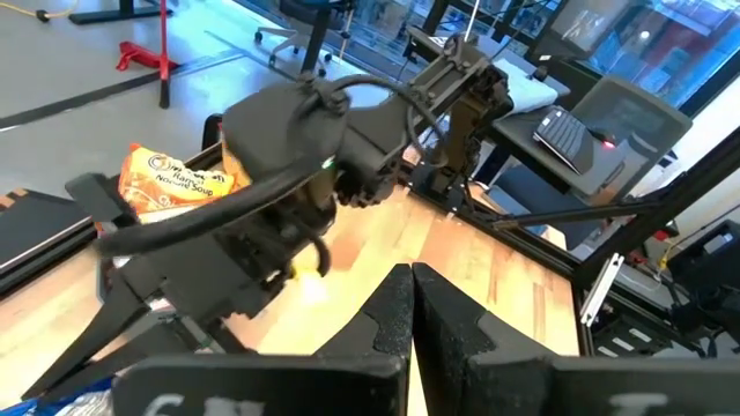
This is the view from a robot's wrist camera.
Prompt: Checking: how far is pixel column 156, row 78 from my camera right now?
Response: around 225 cm

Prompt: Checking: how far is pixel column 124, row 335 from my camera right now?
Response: around 24 cm

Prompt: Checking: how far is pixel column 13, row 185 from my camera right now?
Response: around 140 cm

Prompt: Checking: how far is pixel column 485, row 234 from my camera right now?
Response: around 82 cm

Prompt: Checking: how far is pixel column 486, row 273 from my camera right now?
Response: around 72 cm

